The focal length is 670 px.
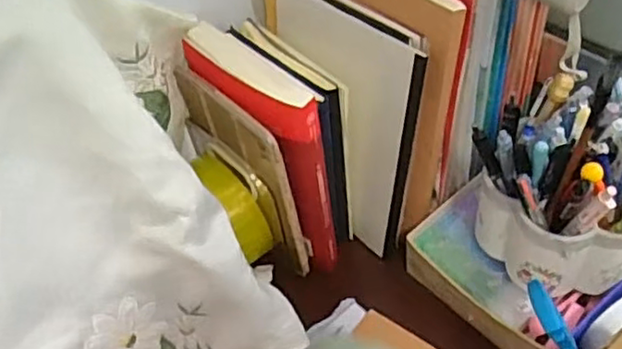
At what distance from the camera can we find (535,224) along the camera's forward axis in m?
0.519

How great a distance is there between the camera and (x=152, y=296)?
53.8 centimetres

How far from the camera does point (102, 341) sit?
0.529 m

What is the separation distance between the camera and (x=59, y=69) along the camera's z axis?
47.4cm

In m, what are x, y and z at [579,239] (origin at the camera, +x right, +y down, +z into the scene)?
(0.211, 0.051, 0.513)

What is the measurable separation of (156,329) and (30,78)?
8.58 inches

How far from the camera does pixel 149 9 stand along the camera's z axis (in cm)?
55.6

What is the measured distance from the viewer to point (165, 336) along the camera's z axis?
0.555 meters

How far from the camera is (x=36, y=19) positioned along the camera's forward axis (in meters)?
0.463

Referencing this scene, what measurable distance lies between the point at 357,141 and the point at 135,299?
250 mm

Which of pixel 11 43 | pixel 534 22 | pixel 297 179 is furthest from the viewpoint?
pixel 534 22

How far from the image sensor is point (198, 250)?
52.5 centimetres

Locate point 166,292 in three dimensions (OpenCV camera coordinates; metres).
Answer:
(-0.114, 0.094, 0.539)

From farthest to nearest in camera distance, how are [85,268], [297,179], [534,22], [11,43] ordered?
[534,22] > [297,179] > [85,268] > [11,43]

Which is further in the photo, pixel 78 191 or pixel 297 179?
pixel 297 179

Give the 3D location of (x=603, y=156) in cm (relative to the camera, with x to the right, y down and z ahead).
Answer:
(22.0, -1.4, 48.7)

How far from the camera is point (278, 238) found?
0.648 m

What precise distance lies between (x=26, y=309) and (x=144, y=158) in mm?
137

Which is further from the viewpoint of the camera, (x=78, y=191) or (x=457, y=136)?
(x=457, y=136)

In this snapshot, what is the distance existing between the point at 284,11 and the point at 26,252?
1.003ft

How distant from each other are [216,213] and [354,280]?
213 millimetres

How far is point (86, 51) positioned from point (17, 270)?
0.539ft

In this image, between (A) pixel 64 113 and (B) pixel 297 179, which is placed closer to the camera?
(A) pixel 64 113
